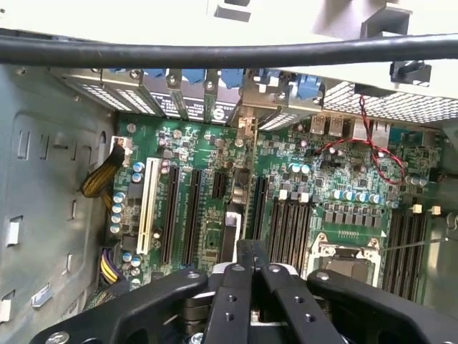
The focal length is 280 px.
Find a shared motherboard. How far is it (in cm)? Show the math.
Pixel: (197, 186)
Endpoints: (113, 198), (439, 212)
Span in the image = sqrt((439 - 113)^2 + (212 - 198)^2) = 326 px
Real span ≈ 30.9 cm
Depth = focal length * real span / span in the image = 280 * 30.9 / 326 = 26.5 cm
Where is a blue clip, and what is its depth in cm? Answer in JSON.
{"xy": [309, 84], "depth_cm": 14.6}
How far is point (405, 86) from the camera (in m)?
0.123
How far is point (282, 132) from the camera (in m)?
0.271
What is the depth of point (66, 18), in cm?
10.5
